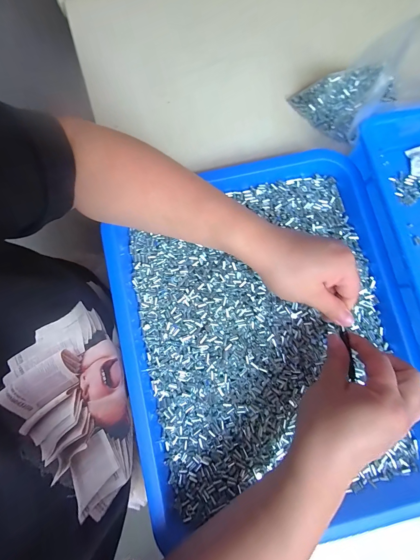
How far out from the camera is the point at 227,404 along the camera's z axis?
0.290 m

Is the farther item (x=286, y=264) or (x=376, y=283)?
(x=376, y=283)

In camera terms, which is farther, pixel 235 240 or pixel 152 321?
pixel 152 321

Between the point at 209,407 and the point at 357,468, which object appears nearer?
the point at 357,468

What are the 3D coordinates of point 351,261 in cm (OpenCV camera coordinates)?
(11.9, -1.6, 23.1)

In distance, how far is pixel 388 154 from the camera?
0.338 meters

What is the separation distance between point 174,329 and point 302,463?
163mm

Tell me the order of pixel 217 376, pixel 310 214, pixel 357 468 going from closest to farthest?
1. pixel 357 468
2. pixel 217 376
3. pixel 310 214

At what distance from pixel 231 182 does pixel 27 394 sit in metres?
0.274

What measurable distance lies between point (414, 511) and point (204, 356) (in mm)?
246

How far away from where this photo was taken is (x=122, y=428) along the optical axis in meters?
0.260

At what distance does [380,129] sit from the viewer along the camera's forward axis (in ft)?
1.093

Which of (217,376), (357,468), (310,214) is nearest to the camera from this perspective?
(357,468)

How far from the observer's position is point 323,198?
330mm

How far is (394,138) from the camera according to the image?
1.112 ft

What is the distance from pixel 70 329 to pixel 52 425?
0.071 meters

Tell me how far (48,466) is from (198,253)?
22.2 centimetres

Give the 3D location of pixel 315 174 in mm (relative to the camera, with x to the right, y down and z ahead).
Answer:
(128, -129, 328)

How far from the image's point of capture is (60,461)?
198 mm

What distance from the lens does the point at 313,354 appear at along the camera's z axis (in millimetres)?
310

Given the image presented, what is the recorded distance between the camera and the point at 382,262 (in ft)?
1.012

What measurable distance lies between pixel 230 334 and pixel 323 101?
309 millimetres

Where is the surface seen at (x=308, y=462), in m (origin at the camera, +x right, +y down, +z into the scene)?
(0.074, 0.137, 0.218)
